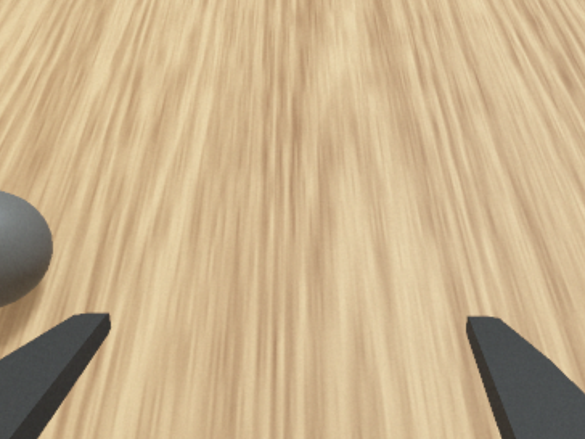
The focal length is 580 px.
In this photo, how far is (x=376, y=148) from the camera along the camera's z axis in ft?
0.852

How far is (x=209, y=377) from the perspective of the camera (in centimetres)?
19.6

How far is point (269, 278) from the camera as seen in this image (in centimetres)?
21.8

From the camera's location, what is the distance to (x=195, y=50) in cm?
30.8

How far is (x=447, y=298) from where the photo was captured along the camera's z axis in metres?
0.210

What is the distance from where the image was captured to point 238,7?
334mm

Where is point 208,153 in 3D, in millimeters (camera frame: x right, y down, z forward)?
(-36, -29, 260)

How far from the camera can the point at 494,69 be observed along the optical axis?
0.295 m

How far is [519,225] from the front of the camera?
0.230 m

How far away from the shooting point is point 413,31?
318mm
